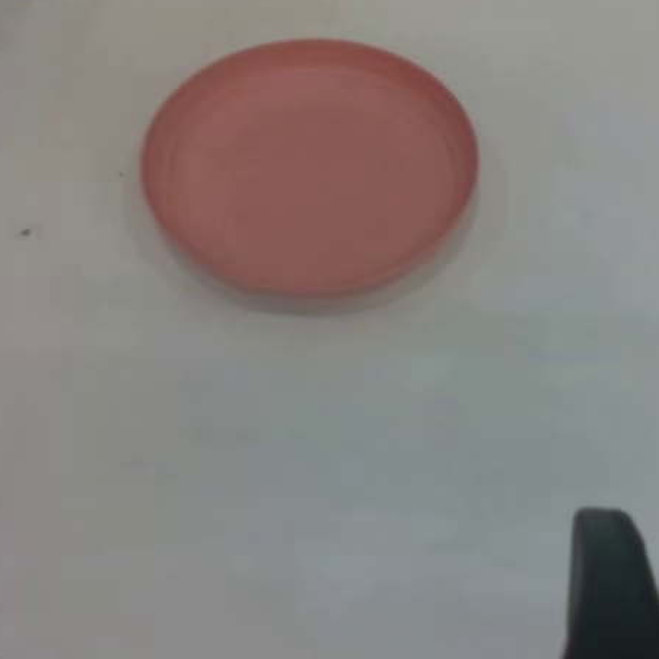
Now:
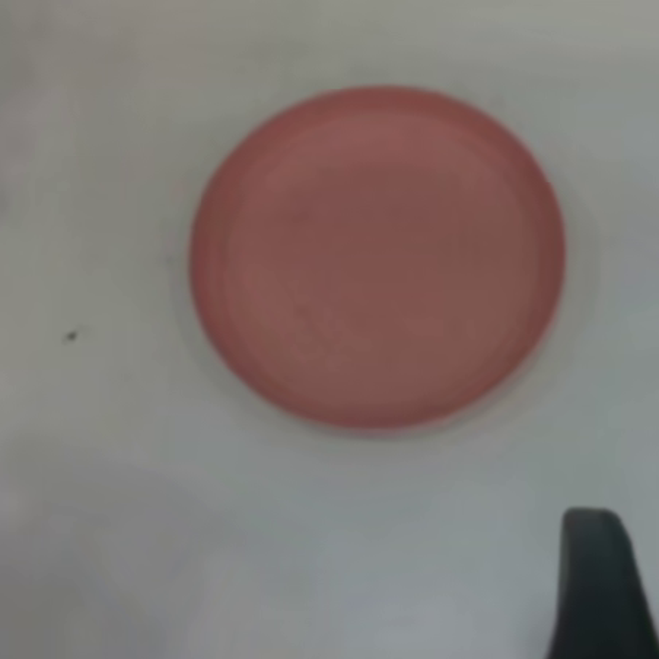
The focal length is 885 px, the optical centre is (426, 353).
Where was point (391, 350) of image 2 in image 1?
[324, 243]
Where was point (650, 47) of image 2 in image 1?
[546, 39]
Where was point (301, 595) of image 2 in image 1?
[234, 436]
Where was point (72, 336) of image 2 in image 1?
[26, 232]
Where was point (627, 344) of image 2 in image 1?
[531, 245]
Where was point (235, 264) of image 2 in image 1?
[185, 176]
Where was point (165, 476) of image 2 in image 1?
[109, 340]
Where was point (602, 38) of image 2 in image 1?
[506, 32]
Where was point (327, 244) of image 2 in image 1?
[268, 164]
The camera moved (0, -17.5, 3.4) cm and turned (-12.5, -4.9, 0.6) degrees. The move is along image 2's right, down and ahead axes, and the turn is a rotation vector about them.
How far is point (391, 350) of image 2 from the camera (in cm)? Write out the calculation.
Match in image 1: (324, 243)
Lens distortion: small
Corrected for the turn = (324, 243) rotated by (12.5, 4.9, -0.6) degrees = (395, 40)
Disparity in y = 40 - 350 = -310 px
Pixels from centre = 40 - 353 = -313 px
Depth = (focal length * move down - pixels from centre * move ahead) / disparity = (885 * (-17.5) - (-313) * 3.4) / (-310) = (-15487.5 - (-1064.2)) / (-310) = -14423.3 / (-310) = 46.5 cm
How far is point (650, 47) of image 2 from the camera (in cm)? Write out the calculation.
Match in image 1: (546, 39)
Lens distortion: small
Corrected for the turn = (546, 39) rotated by (12.5, 4.9, -0.6) degrees = (638, -210)
Disparity in y = -210 - 47 = -257 px
Pixels from centre = -210 - 353 = -563 px
Depth = (focal length * move down - pixels from centre * move ahead) / disparity = (885 * (-17.5) - (-563) * 3.4) / (-257) = (-15487.5 - (-1914.2)) / (-257) = -13573.3 / (-257) = 52.8 cm
